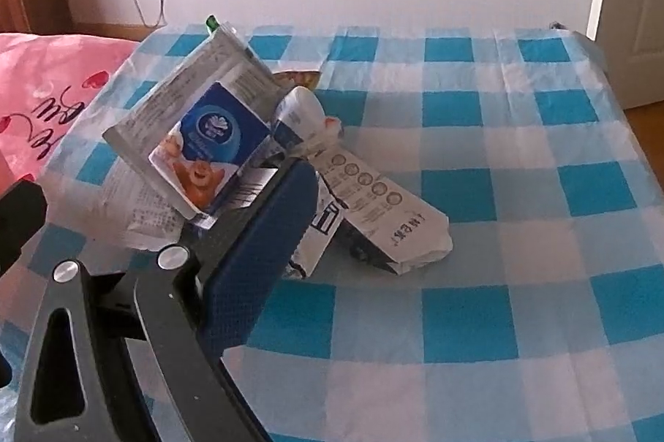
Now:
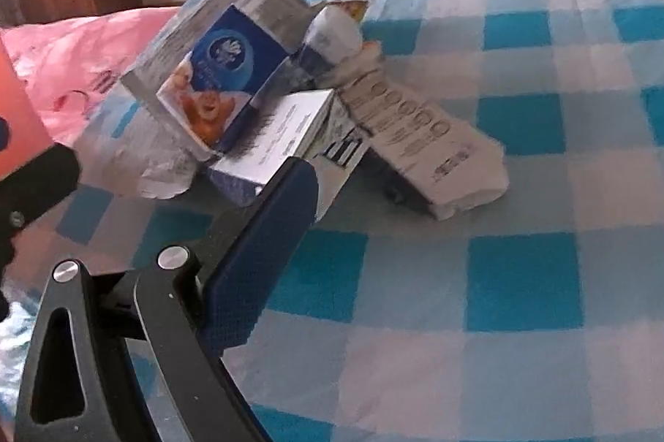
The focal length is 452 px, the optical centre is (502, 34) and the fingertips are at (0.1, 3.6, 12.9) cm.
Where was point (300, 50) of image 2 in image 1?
[274, 124]
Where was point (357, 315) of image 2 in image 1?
[334, 352]
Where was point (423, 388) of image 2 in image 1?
[395, 408]
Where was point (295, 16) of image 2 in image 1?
[267, 92]
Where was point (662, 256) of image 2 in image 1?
[578, 304]
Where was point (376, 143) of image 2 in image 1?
[347, 213]
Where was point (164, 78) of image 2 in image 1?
[152, 142]
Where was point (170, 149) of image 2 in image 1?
[157, 206]
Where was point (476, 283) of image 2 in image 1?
[430, 325]
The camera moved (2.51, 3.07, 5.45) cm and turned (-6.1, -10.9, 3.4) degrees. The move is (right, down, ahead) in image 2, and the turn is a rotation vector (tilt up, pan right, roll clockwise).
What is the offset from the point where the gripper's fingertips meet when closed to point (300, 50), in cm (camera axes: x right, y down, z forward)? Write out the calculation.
Same point in image 1: (274, 124)
Lens distortion: too large to triangulate
Depth ~ 26.1 cm
Right of the camera ~ -12.6 cm
Down from the camera ~ 1.0 cm
From the fingertips = (right, down, depth) - fingertips = (-12.6, 1.0, 26.1) - (0.1, 3.6, 12.9) = (-12.7, -2.6, 13.2) cm
Between the fingers? no
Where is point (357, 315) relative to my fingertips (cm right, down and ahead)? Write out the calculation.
Same point in image 1: (334, 352)
Lens distortion: too large to triangulate
Depth ~ 18.6 cm
Right of the camera ~ -7.3 cm
Down from the camera ~ 14.1 cm
From the fingertips = (right, down, depth) - fingertips = (-7.3, 14.1, 18.6) - (0.1, 3.6, 12.9) = (-7.4, 10.5, 5.7) cm
Between the fingers? no
